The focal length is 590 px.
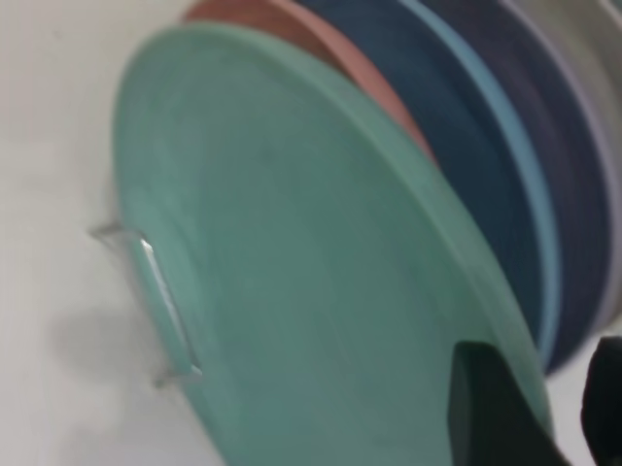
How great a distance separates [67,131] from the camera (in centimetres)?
32.3

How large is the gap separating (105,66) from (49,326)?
14.7 cm

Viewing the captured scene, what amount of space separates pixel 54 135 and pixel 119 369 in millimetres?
130

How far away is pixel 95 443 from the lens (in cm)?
30.9

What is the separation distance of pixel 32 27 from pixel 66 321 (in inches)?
6.28

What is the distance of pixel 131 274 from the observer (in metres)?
0.327

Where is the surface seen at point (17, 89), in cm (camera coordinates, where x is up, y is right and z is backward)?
(7.8, -15.2, -31.5)

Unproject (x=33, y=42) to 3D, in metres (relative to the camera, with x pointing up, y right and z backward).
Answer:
(0.106, -0.146, -0.321)

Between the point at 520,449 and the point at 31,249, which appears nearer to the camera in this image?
the point at 520,449

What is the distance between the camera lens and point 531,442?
0.088m

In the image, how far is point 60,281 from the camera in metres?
0.312

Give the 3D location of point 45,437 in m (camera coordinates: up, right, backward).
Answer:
(-0.101, -0.131, -0.300)

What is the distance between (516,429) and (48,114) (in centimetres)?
30.1

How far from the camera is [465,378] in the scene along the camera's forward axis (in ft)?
0.364

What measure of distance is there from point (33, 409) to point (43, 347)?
1.22 inches

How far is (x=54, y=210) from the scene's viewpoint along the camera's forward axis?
0.315 meters

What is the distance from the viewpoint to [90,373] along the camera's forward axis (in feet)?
1.026

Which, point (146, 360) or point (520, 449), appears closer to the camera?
point (520, 449)

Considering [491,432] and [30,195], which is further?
[30,195]

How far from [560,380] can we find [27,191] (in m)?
0.381

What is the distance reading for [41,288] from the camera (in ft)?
1.011
